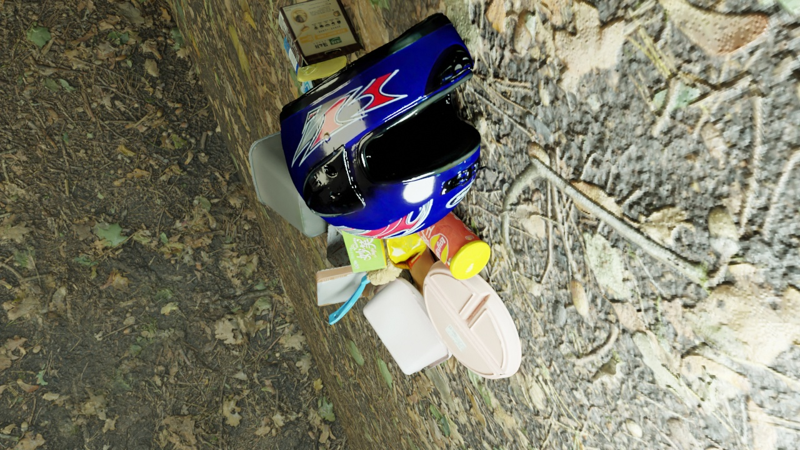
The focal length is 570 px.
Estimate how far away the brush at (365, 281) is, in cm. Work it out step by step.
Opposite edges: (328, 322), (400, 268)
Physical size across the view ≈ 19.0 cm
Size in pixels = √((400 − 328)² + (322 − 268)²) = 90 px
Distance from the camera = focal length × physical size ÷ size in pixels = 570 × 19.0 ÷ 90 = 120.3 cm
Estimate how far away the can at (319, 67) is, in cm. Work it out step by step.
Opposite edges: (283, 44), (347, 64)
Physical size across the view ≈ 13.0 cm
Size in pixels = √((347 − 283)² + (64 − 44)²) = 67 px
Distance from the camera = focal length × physical size ÷ size in pixels = 570 × 13.0 ÷ 67 = 110.6 cm
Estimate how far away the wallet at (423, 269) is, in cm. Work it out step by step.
Opposite edges: (430, 249), (414, 284)
Physical size across the view ≈ 7.3 cm
Size in pixels = √((430 − 414)² + (284 − 249)²) = 38 px
Distance from the camera = focal length × physical size ÷ size in pixels = 570 × 7.3 ÷ 38 = 109.5 cm
